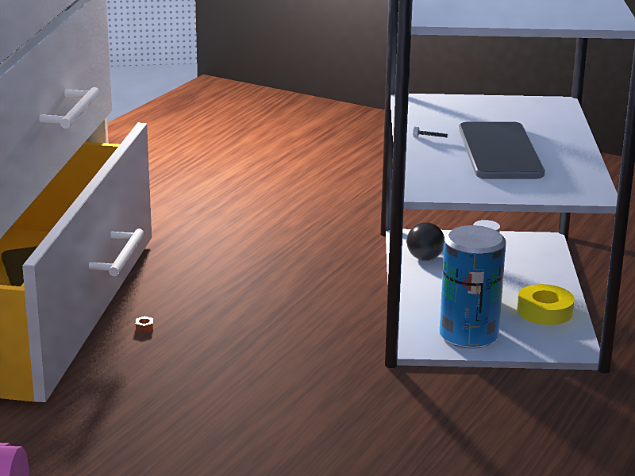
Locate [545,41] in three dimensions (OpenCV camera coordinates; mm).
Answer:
(336, -289, 2053)

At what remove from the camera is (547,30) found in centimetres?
134.3

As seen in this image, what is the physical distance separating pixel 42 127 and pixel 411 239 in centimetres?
48.4

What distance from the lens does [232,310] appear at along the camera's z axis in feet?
5.296

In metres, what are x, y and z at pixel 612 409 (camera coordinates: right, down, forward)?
(0.303, 0.176, 1.431)

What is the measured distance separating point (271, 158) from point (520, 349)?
637 millimetres

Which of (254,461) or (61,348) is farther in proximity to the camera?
(61,348)

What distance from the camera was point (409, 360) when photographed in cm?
150.3

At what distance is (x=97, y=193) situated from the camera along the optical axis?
152.4cm

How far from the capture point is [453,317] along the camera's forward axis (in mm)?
1512

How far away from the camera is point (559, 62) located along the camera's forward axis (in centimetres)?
205.5

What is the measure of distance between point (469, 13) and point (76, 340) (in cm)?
53.9

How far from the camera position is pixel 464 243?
4.861 ft

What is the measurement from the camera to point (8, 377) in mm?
1407

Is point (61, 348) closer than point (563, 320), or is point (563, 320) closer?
point (61, 348)

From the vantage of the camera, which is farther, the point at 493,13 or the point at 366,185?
the point at 366,185

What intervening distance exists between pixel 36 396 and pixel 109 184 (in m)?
0.276
